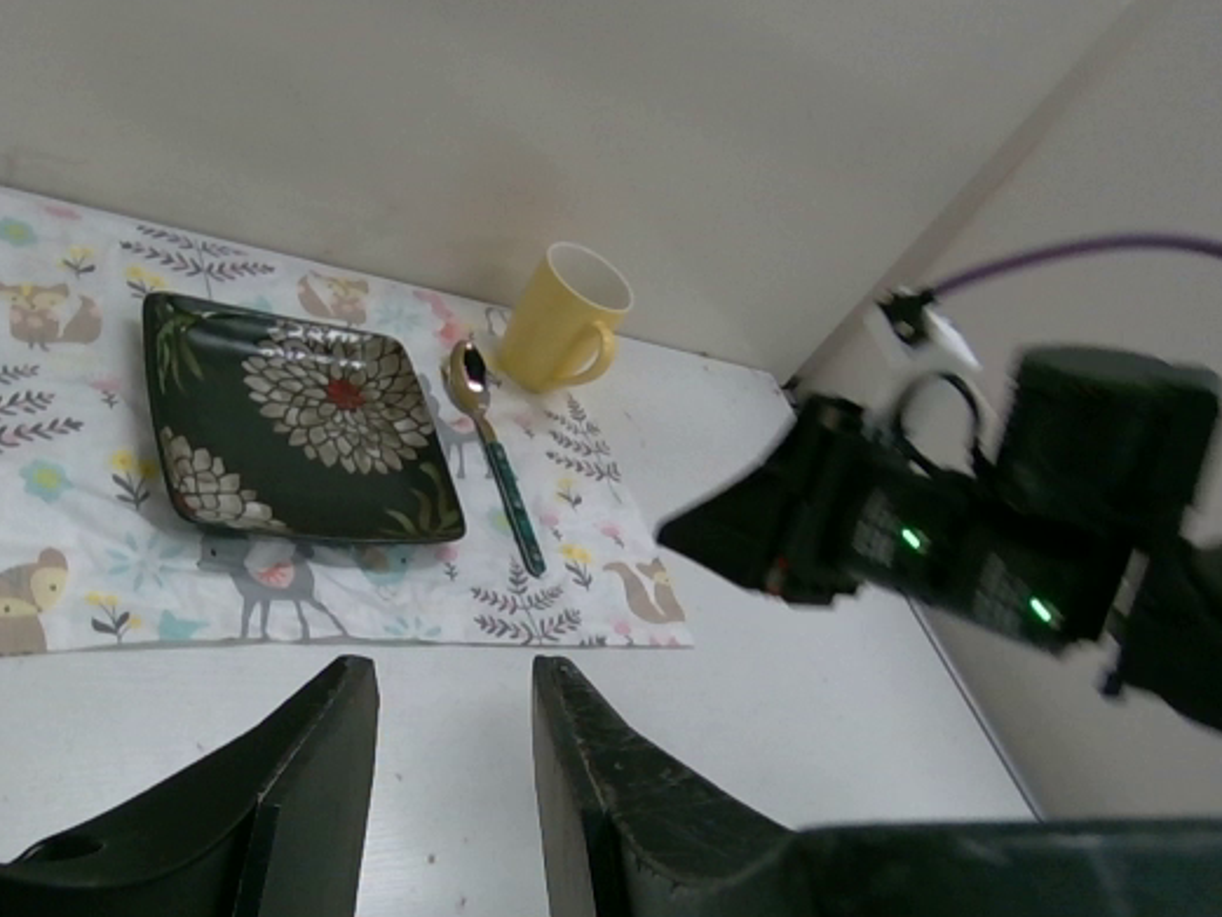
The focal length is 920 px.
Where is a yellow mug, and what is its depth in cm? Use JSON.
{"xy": [559, 336], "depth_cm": 72.0}
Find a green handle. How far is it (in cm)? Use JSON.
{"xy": [503, 470], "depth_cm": 68.2}
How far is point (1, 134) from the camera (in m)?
0.590
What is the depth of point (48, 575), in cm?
46.5
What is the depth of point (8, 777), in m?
0.401
